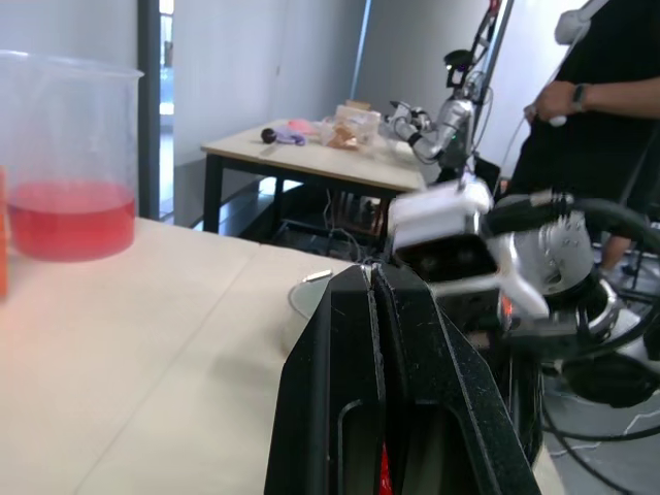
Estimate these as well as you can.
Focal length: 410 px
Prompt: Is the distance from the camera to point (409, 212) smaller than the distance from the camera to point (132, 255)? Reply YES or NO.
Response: YES

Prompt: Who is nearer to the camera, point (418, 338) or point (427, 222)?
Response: Point (418, 338)

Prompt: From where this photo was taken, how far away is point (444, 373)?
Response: 61mm

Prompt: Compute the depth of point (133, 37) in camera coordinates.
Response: 1022mm

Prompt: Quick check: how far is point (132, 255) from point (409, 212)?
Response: 559mm

